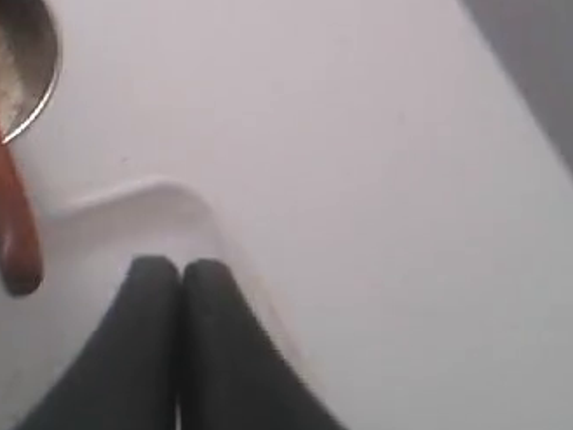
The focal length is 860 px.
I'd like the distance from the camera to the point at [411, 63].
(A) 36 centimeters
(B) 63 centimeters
(B) 63 centimeters
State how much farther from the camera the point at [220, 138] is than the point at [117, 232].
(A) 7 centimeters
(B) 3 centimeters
(A) 7 centimeters
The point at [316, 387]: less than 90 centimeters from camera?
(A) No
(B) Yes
(B) Yes
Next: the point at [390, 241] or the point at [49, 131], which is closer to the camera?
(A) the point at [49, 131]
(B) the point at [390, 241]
(A) the point at [49, 131]
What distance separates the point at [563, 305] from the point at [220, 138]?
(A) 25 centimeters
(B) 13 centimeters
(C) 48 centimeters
(A) 25 centimeters
